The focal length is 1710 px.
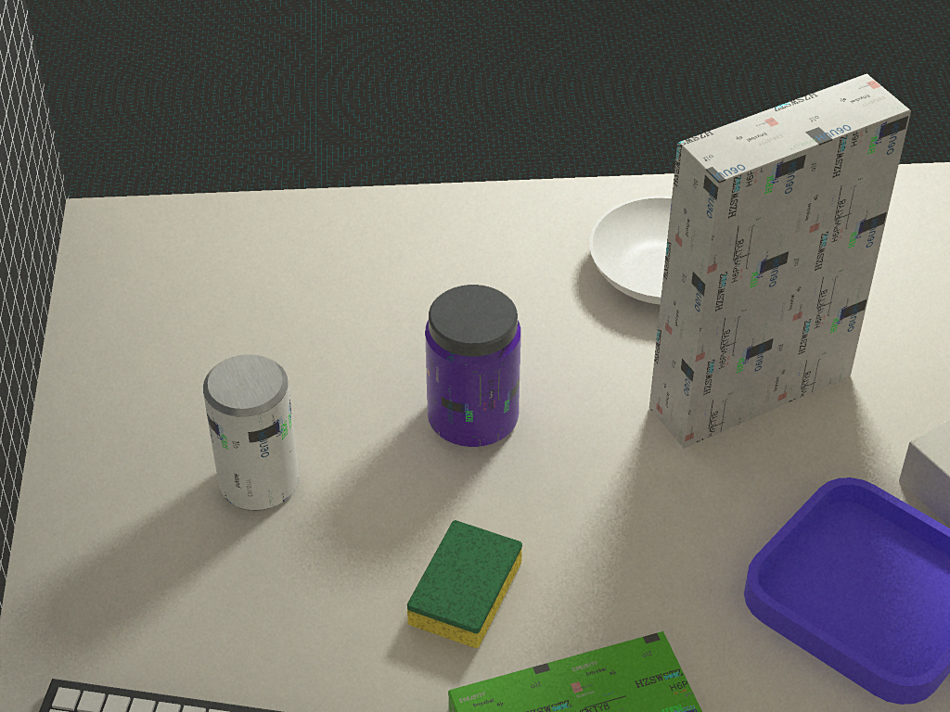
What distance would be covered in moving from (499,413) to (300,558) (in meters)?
0.203

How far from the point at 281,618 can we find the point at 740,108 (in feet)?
6.666

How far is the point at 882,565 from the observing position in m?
1.349

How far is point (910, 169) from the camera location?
169.7cm

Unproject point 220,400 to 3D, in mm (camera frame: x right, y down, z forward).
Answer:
(-195, 35, 1310)

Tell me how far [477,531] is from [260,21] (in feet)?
7.131

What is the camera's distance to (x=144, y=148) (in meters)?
3.050

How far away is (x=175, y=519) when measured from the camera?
1385mm

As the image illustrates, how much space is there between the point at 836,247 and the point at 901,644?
12.35 inches

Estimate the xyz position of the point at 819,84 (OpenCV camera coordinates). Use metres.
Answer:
(0.642, -0.506, 3.182)

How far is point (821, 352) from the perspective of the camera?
144.9 cm

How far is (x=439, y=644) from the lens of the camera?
130.0 cm

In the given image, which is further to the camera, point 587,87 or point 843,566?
point 587,87

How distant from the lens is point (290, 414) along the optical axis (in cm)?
134.9

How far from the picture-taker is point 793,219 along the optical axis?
51.35 inches

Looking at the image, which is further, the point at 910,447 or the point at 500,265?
the point at 500,265
